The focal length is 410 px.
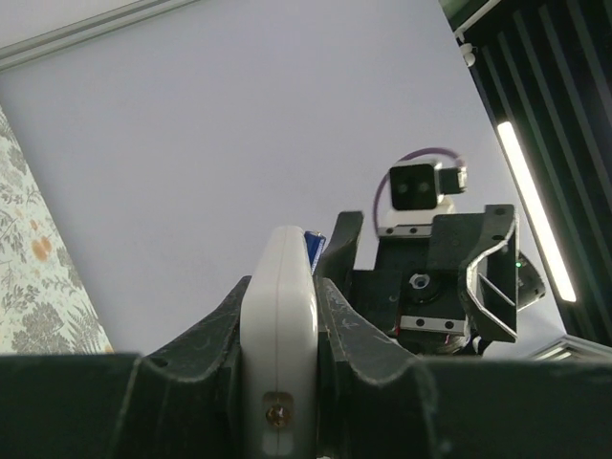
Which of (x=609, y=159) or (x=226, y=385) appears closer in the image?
(x=226, y=385)

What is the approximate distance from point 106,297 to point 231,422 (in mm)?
845

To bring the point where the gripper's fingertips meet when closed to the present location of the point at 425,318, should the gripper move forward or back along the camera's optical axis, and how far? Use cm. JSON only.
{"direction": "forward", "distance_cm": 15.2}

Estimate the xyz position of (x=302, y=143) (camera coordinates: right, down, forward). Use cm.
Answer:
(-0.8, -18.4, 89.1)

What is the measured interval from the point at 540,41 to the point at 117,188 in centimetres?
240.7

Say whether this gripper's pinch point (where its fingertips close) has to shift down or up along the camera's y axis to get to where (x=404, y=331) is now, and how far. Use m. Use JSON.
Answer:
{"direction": "down", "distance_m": 0.055}

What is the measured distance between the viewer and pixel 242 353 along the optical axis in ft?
0.28

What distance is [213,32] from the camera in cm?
86.3

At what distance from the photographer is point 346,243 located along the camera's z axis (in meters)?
0.32

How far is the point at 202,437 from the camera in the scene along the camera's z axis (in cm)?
6.0

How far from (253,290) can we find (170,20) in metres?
0.92

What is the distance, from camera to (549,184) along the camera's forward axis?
2.47 meters

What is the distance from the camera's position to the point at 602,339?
2.49 meters

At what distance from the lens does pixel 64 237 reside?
0.81 metres

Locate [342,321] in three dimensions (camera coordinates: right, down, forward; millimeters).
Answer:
(9, 23, 104)

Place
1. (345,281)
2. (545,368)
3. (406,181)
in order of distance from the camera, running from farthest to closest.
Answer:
(406,181)
(345,281)
(545,368)

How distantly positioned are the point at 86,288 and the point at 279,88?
576 mm

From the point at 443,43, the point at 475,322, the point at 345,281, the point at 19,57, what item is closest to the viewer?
the point at 475,322

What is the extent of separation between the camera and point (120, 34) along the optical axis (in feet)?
2.73

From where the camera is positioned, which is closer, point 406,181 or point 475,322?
point 475,322

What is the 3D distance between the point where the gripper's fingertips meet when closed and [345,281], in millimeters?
166

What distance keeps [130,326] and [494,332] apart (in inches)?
29.95

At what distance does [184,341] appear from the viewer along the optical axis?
8.8 centimetres

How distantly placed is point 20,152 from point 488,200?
0.98 m

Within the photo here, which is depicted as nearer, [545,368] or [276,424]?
[545,368]

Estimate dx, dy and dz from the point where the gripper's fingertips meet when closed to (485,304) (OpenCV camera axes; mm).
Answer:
(119, 27, 111)

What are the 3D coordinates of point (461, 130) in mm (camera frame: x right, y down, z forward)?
(353, -225, 945)
